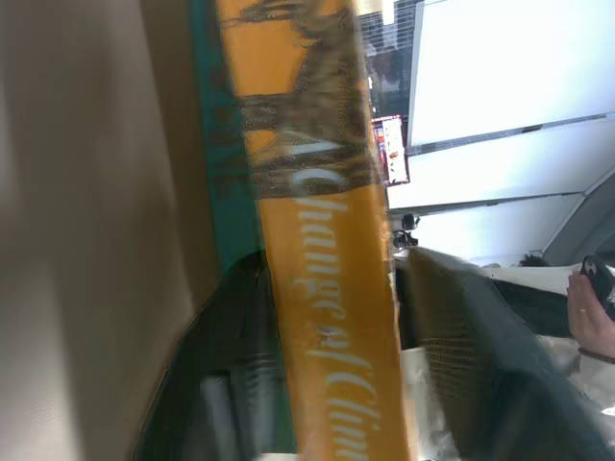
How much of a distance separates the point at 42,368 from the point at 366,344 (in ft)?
0.228

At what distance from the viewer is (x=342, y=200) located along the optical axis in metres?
0.078

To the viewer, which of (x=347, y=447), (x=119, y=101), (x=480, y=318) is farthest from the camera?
(x=119, y=101)

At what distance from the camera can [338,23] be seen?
74mm

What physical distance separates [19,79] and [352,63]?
0.241 ft

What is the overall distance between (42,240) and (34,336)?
0.021 metres

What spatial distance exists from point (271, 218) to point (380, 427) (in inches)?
2.09

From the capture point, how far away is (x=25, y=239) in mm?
79

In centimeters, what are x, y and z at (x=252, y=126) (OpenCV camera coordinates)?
(-1.2, -2.2, 8.0)

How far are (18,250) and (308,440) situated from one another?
7.8 centimetres

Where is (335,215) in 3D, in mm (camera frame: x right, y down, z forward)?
(6, -4, 79)

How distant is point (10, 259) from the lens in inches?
2.97

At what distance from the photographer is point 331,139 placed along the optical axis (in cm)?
7.8

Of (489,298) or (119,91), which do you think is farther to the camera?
(119,91)

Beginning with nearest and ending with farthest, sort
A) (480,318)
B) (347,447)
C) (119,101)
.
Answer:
(480,318)
(347,447)
(119,101)

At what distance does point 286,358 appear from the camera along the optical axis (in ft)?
0.286

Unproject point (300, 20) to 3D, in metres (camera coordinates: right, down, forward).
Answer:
(-0.002, -0.042, 0.075)

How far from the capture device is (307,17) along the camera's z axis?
0.075 m

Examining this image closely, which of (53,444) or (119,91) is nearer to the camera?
(53,444)

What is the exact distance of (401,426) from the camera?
0.275ft

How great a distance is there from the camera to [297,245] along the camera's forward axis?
80mm

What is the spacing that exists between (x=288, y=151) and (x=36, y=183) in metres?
0.057

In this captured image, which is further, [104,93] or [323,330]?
[104,93]
